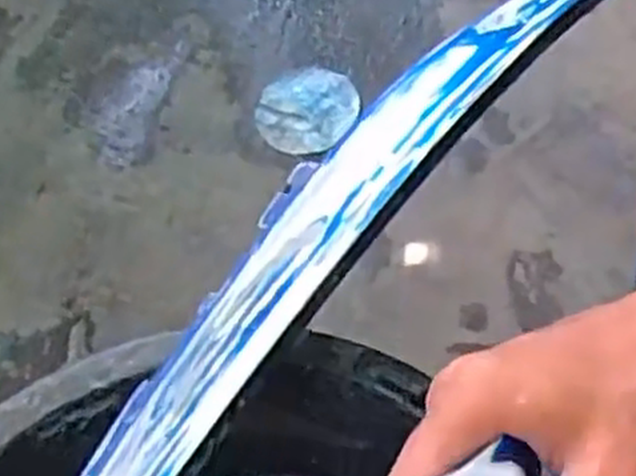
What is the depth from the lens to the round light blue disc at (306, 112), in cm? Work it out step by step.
Edge pixels: (254, 112), (360, 112)
Actual size across the view ≈ 9.6 cm
Apparent size = 360 - 254 = 106 px
Focal length ≈ 920 px
Depth = focal length * actual size / apparent size = 920 * 9.6 / 106 = 83.3 cm
